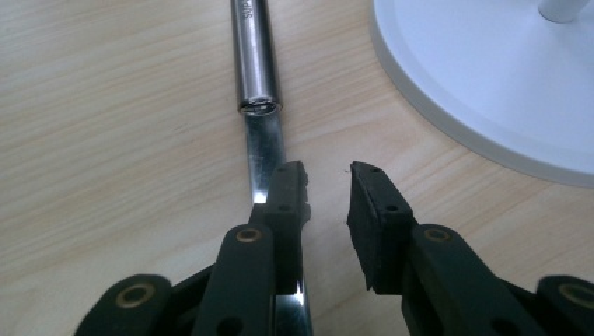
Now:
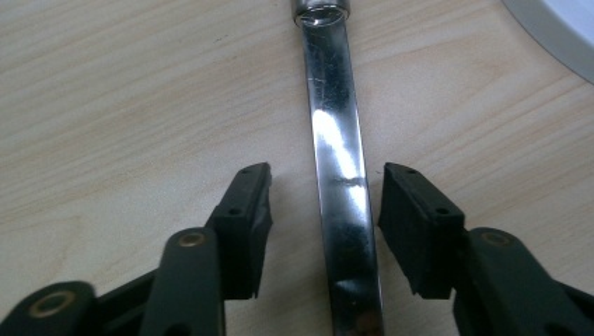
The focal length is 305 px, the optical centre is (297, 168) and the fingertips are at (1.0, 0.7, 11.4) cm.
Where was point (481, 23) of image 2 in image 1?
[387, 109]
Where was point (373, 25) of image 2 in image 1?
[304, 113]
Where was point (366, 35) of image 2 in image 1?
[299, 121]
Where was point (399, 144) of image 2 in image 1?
[332, 206]
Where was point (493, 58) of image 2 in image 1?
[400, 134]
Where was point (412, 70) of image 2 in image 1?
[337, 146]
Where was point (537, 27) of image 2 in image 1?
[427, 111]
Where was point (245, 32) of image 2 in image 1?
[201, 121]
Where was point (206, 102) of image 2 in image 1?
[165, 179]
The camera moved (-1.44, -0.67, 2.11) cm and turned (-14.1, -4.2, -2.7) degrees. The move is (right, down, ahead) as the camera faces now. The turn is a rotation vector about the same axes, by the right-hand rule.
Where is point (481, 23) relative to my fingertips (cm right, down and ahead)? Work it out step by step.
Match in image 1: (387, 109)
Lens distortion: small
With the camera's turn undone = (387, 109) rotated by (14.1, 4.2, 2.7) degrees = (426, 28)
Shift in x = 426 − 481 = -55 px
Pixels from centre = 426 − 297 = 129 px
Depth = (focal length × move right − pixels from centre × move ahead) / shift = (305 × (-1.44) − 129 × 2.11) / (-55) = (-439.2 − 272.19) / (-55) = -711.39 / (-55) = 12.9 cm
Right of the camera = (x − centre x) × depth / focal length = (481 − 297) × 12.9 / 305 = 7.8 cm
Down from the camera = (y − centre y) × depth / focal length = (23 − 168) × 12.9 / 305 = -6.1 cm
From the fingertips = (right, down, depth) − fingertips = (7.8, -6.1, 12.9) − (1.0, 0.7, 11.4) = (6.8, -6.8, 1.5) cm
Would the fingertips close on that exact spot? no
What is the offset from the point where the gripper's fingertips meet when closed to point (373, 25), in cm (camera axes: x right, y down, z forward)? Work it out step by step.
Match in image 1: (304, 113)
Lens distortion: small
With the camera's turn undone = (304, 113) rotated by (14.1, 4.2, 2.7) degrees = (333, 31)
Shift in x = 333 − 373 = -40 px
Pixels from centre = 333 − 297 = 36 px
Depth = (focal length × move right − pixels from centre × move ahead) / shift = (305 × (-1.44) − 36 × 2.11) / (-40) = (-439.2 − 75.96) / (-40) = -515.16 / (-40) = 12.9 cm
Right of the camera = (x − centre x) × depth / focal length = (373 − 297) × 12.9 / 305 = 3.2 cm
Down from the camera = (y − centre y) × depth / focal length = (25 − 168) × 12.9 / 305 = -6.0 cm
From the fingertips = (right, down, depth) − fingertips = (3.2, -6.0, 12.9) − (1.0, 0.7, 11.4) = (2.2, -6.7, 1.5) cm
Would the fingertips close on that exact spot? no
